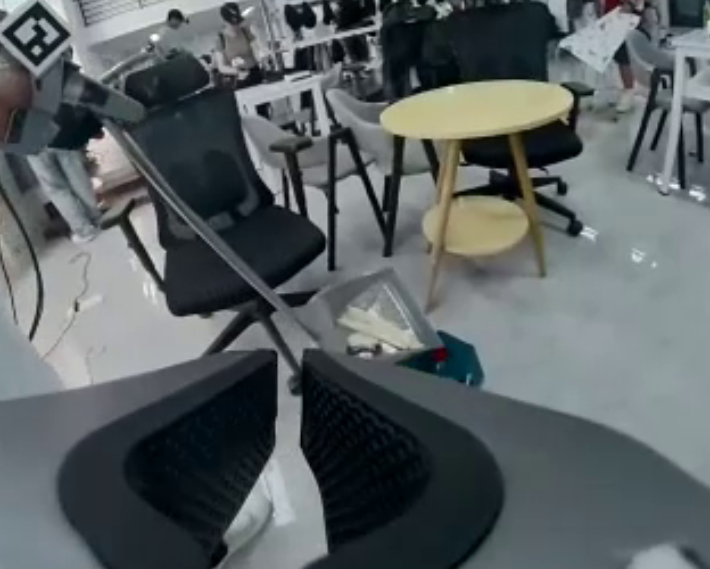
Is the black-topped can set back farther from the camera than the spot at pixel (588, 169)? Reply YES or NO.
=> I can't see the black-topped can here.
Where in the image do you see the round yellow table, and how far from the camera (in centimetres)?
=> (479, 112), 87 cm
what depth is the spot at pixel (367, 180) at
=> 148 cm
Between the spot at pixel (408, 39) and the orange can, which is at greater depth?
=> I can't find the orange can in this picture.
